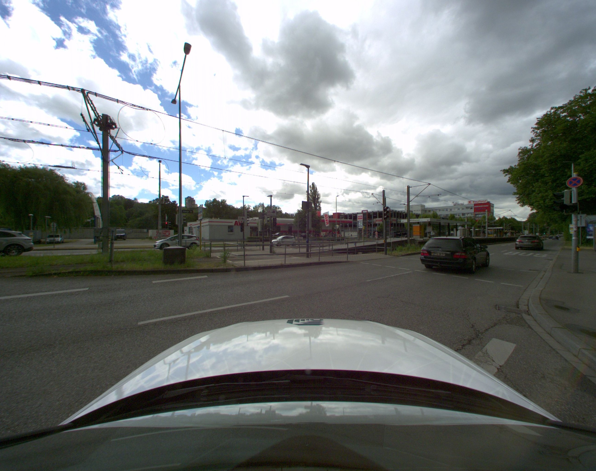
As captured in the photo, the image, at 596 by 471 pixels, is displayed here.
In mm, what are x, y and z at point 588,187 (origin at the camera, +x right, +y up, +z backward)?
(33772, 5403, -26331)

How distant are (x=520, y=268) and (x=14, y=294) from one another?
58.3ft

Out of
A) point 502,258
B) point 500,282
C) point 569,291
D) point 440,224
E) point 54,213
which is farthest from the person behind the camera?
point 54,213

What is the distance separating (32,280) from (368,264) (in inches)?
483

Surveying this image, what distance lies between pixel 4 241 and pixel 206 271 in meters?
16.0

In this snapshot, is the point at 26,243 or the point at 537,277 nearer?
the point at 537,277

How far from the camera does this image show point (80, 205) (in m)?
43.5

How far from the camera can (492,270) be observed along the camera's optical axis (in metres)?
9.57

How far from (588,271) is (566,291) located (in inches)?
206

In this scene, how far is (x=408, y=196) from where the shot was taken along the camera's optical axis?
87.6ft

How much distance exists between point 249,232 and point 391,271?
4285 centimetres

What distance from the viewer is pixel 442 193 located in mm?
24070

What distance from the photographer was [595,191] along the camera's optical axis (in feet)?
86.3

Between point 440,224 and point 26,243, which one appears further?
point 440,224

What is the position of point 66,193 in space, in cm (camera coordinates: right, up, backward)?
(-4521, 772, -4276)

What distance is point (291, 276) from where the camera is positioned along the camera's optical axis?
781 centimetres

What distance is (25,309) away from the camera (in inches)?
172

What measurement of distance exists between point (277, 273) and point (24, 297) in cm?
632

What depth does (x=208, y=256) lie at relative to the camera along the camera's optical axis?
13.4m

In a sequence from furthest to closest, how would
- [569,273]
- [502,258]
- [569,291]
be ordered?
1. [502,258]
2. [569,273]
3. [569,291]

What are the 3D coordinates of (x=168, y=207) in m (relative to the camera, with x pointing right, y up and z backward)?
(-47.27, 9.31, -78.80)

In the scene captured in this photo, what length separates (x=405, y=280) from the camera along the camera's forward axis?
288 inches

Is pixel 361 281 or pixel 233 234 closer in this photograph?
pixel 361 281
